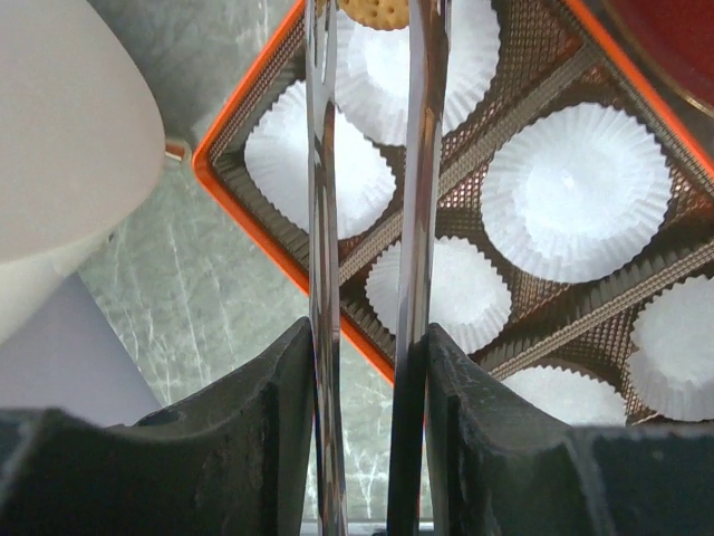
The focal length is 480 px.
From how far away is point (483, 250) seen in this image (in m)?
0.284

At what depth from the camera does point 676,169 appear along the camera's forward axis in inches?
8.48

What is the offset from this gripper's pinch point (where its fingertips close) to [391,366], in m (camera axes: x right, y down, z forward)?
(0.017, 0.043, 0.150)

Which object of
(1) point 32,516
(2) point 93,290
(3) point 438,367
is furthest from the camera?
(2) point 93,290

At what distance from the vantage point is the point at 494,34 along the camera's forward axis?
0.232m

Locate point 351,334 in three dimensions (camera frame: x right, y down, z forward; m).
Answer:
(-0.002, 0.040, 0.293)

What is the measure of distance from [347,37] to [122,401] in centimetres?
39.7

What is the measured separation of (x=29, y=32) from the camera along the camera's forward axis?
0.266 meters

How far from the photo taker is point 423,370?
122 millimetres

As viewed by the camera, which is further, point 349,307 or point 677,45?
point 349,307

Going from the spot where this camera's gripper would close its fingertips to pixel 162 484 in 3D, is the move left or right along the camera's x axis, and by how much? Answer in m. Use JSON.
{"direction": "left", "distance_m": 0.025}

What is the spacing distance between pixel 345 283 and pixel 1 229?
165 mm

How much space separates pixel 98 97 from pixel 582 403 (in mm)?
336

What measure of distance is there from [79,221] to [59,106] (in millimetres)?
69

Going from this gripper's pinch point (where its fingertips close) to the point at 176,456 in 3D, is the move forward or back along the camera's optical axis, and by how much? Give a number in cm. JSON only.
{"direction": "back", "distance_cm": 9.8}

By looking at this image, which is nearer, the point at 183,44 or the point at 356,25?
the point at 356,25

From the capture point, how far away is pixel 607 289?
24.2 cm

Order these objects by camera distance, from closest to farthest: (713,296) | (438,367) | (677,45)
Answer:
(438,367) < (677,45) < (713,296)

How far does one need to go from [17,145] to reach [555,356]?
29.8cm

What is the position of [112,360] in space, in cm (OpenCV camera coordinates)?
(-23.2, 8.8, 47.4)

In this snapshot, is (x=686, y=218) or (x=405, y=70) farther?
(x=405, y=70)

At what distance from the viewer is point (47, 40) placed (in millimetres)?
273

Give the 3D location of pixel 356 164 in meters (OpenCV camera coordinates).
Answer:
(0.000, -0.060, 0.284)

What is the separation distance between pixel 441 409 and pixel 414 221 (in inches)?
1.88

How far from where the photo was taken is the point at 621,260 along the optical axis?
244mm

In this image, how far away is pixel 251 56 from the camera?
0.304 metres

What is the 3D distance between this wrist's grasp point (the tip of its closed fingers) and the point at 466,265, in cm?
14.3
